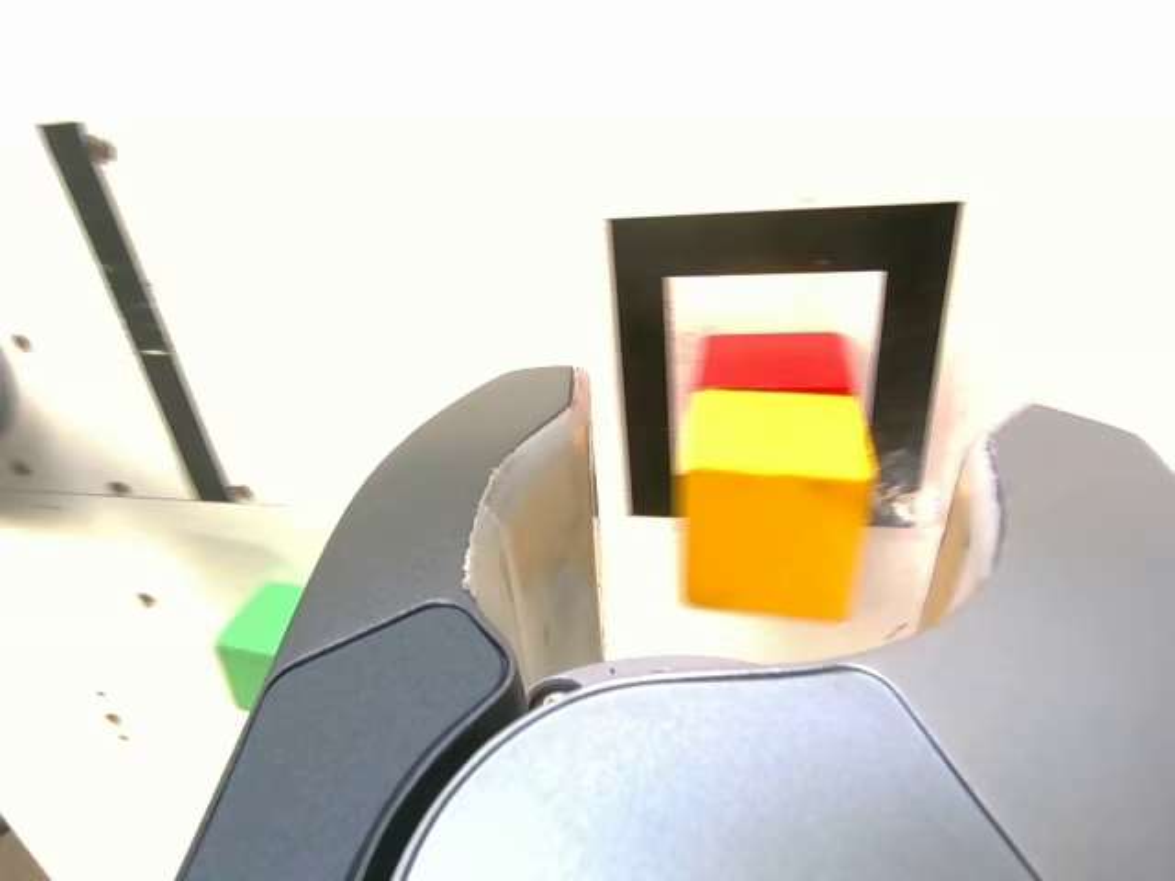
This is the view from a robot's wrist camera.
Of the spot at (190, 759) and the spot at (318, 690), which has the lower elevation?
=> the spot at (190, 759)
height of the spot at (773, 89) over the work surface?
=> 0.0 centimeters
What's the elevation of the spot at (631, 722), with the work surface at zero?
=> 17.6 centimeters
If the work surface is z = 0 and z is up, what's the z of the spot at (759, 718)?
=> 17.4 centimeters
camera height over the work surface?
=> 21.4 centimeters
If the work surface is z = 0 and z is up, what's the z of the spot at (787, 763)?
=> 17.7 centimeters
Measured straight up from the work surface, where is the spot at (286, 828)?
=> 18.5 centimeters
